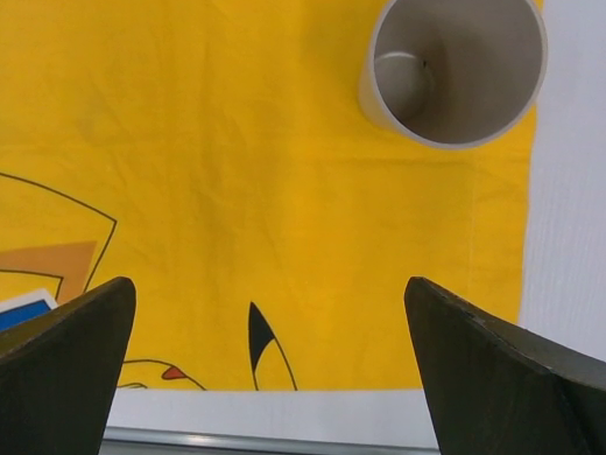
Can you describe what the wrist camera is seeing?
A yellow sheet with parts of a cartoon-like print lies on a white surface, with an empty light-coloured cup near the top right. Two dark gripper fingers reach in from the lower corners, and a blue and white item is partly visible beside the left one. A metallic strip runs along the bottom edge.
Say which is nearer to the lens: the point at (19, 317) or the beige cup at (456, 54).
the beige cup at (456, 54)
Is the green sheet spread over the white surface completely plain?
The sheet is actually yellow, not green, and it has some printed line drawings on it.
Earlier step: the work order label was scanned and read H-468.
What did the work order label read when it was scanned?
The work order label read H-468.
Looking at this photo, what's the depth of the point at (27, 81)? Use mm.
337 mm
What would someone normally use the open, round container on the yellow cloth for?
Holding drinks
